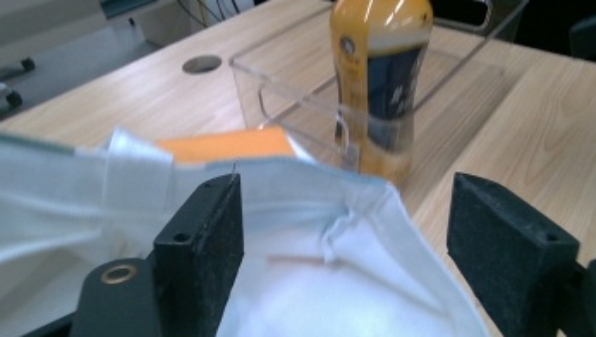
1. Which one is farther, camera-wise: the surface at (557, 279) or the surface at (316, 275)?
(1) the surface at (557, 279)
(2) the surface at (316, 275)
2
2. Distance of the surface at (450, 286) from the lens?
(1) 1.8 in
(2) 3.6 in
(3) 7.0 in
3
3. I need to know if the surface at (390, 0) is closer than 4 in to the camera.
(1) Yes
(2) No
2
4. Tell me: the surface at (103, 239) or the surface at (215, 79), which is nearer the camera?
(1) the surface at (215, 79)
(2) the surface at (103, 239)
2
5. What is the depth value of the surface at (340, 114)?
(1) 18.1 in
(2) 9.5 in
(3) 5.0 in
2
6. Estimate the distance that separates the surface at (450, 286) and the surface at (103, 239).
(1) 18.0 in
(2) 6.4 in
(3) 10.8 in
2
